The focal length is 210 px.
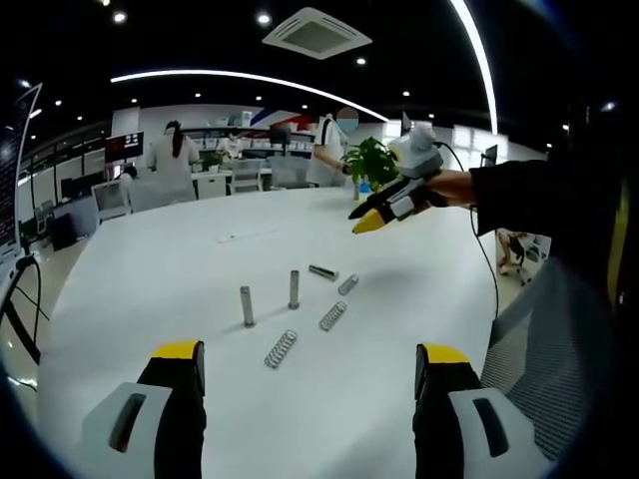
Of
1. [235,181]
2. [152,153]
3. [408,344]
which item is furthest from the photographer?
[235,181]

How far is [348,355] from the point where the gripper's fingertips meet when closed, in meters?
0.13

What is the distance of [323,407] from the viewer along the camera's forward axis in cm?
15.8

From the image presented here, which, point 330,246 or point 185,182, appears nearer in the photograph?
point 330,246

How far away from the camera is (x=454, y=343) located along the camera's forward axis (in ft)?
0.74

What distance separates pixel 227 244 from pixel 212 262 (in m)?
0.09

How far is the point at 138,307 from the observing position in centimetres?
23.7

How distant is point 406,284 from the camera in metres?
0.37

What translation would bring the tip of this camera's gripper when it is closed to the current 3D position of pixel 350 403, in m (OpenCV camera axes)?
(0.032, 0.092, 0.047)

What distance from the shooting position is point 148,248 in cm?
42.3

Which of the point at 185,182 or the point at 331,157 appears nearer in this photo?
the point at 185,182

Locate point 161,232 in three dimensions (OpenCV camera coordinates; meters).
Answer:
(-0.477, -0.051, 0.532)

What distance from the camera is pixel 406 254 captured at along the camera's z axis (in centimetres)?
50.1

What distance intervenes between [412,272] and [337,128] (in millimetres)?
1505

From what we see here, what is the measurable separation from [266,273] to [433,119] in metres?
6.47

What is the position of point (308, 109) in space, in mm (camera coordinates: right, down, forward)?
(-201, -4376, 5610)

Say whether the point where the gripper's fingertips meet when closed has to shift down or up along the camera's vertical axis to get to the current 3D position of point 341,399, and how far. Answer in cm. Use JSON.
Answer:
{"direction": "down", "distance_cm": 9.0}

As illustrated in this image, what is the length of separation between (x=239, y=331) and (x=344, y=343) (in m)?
0.13

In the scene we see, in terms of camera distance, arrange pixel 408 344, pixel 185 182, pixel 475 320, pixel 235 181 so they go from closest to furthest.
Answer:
pixel 408 344, pixel 475 320, pixel 185 182, pixel 235 181

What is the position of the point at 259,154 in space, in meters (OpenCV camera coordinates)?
(-1.433, -2.442, 4.966)

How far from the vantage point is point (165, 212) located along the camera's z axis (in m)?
0.74

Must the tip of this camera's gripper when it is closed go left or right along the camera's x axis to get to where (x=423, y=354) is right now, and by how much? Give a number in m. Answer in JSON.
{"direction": "right", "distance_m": 0.051}

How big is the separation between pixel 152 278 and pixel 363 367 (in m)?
0.39

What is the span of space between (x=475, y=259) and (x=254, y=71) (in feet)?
15.03

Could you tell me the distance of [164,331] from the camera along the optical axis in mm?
213

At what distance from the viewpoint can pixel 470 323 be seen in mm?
261

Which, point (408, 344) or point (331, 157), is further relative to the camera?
point (331, 157)
